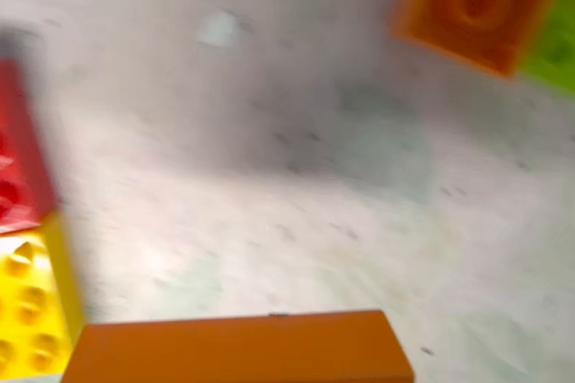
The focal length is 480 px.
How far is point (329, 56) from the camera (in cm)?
15.5
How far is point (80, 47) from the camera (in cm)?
16.0
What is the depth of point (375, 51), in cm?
15.4
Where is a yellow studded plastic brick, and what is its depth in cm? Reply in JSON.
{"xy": [13, 273], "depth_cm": 15.2}
